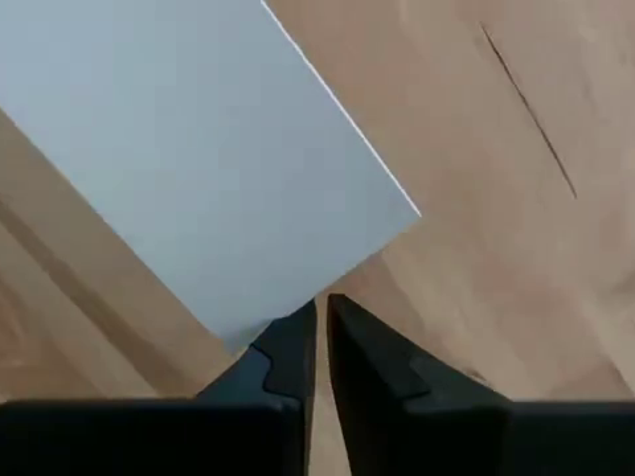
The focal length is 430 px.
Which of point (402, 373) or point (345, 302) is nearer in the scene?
point (402, 373)

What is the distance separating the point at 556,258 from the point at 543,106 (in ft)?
0.158

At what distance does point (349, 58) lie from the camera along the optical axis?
0.408 feet

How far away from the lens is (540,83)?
13.1cm

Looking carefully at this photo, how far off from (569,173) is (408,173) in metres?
0.050

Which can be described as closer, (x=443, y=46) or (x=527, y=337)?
(x=443, y=46)

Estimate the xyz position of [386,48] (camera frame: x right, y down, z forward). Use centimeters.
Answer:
(2.0, -5.4, 12.5)

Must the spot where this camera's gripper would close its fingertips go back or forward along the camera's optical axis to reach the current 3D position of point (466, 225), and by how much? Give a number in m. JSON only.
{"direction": "forward", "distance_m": 0.029}

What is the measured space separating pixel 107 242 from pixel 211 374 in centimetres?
5.6

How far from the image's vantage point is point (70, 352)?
13.7 cm

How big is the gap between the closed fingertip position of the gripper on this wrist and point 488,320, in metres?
0.067

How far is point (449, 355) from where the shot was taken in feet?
0.488

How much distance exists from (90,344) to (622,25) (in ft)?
0.620

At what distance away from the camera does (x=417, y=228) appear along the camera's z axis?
13.7 cm

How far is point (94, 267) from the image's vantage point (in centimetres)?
13.1

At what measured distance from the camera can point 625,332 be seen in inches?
5.98

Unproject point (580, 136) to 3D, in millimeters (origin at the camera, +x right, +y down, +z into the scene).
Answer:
(79, -31, 135)

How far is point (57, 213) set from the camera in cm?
12.7

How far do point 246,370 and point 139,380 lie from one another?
0.314 ft

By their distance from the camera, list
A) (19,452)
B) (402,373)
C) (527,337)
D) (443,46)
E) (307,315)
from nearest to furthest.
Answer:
(19,452) < (402,373) < (307,315) < (443,46) < (527,337)

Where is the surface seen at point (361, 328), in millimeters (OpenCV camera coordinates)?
(8, 17, 84)

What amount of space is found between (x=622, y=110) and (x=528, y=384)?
9.2 centimetres

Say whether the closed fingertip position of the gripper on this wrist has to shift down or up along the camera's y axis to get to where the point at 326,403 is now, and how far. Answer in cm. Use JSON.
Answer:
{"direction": "down", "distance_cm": 3.9}

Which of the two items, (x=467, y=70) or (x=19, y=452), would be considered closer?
(x=19, y=452)

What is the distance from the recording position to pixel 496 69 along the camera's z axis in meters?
0.129

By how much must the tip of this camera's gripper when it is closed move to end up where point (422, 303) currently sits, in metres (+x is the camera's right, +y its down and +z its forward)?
(0.032, 0.002, 0.034)

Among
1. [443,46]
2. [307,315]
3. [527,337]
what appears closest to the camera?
[307,315]
